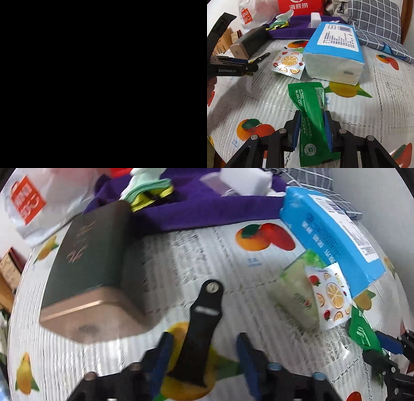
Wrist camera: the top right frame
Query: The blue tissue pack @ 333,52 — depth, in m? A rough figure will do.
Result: Approx. 0.12 m.
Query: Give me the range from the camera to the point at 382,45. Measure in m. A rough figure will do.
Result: Approx. 0.20 m.
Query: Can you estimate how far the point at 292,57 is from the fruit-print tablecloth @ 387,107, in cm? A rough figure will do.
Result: Approx. 19 cm.
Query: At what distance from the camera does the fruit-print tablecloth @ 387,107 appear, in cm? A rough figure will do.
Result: Approx. 12 cm.
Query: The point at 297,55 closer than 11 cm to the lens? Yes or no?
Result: No.
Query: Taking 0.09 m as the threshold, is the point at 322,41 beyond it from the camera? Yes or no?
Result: Yes.
